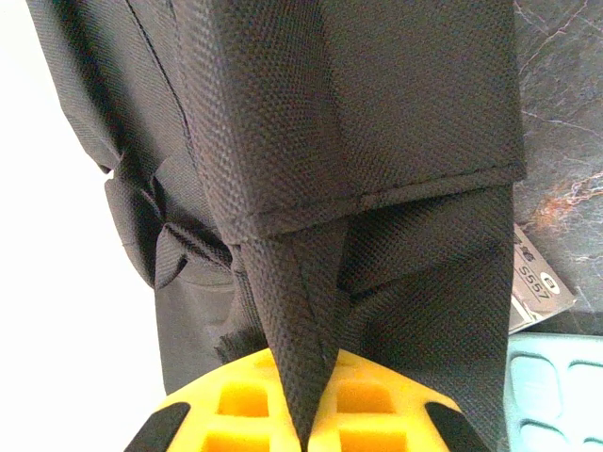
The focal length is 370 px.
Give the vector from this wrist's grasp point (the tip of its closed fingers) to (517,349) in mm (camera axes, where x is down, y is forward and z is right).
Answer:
(18, 60, 89)

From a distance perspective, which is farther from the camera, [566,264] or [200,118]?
[566,264]

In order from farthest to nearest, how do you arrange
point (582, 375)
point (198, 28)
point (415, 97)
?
point (582, 375)
point (415, 97)
point (198, 28)

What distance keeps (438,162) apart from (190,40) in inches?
1.98

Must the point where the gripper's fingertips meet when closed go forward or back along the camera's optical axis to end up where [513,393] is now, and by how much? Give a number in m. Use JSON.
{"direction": "forward", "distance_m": 0.062}

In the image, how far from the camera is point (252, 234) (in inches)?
2.11

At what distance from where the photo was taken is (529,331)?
0.157 meters

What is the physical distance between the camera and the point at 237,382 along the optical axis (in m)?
0.071

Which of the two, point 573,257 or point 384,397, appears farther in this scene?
point 573,257

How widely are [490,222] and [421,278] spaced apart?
0.061 feet

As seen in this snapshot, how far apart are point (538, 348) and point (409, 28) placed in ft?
0.450

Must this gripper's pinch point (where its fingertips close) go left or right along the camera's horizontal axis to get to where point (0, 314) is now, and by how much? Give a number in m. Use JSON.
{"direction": "left", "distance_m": 0.401}

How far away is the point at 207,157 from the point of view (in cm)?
5.5

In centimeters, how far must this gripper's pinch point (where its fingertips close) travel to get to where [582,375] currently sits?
11.1

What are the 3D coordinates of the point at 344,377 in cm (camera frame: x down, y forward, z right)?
(3.1, 7.3, 0.8)

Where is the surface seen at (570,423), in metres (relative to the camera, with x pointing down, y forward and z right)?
(0.075, 0.137, 0.099)

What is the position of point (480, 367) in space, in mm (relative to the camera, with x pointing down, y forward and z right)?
(33, 84, 40)

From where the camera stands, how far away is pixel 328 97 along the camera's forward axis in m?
0.068

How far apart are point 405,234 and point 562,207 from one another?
0.347 feet

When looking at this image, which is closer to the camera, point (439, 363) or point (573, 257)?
point (439, 363)

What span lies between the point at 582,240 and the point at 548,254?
14 mm

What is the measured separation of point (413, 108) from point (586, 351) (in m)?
0.122

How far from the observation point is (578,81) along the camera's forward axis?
0.135m

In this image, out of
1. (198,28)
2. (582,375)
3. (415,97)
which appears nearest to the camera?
(198,28)

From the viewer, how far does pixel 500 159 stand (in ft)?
0.242

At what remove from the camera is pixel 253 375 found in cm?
7.3

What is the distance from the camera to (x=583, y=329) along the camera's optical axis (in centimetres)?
14.4
